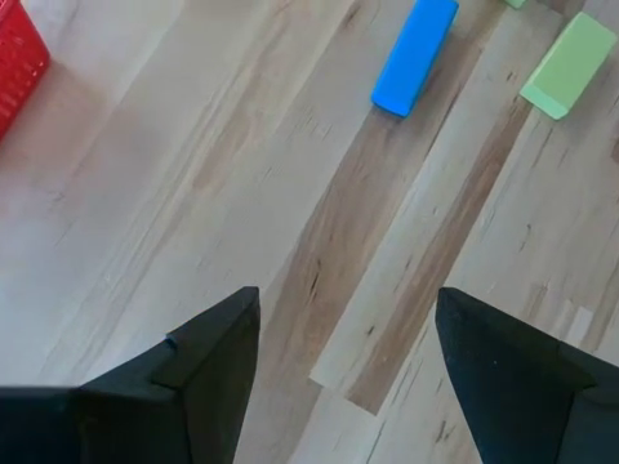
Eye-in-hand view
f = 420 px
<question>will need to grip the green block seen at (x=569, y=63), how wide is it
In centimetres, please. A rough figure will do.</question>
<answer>3</answer>
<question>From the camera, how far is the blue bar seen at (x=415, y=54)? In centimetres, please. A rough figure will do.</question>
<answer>25</answer>
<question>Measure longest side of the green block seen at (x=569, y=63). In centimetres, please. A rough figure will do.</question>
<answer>6</answer>
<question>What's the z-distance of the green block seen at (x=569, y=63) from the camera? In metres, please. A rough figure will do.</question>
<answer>0.25</answer>
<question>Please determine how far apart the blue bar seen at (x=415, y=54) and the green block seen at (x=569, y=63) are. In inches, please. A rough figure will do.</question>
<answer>4</answer>
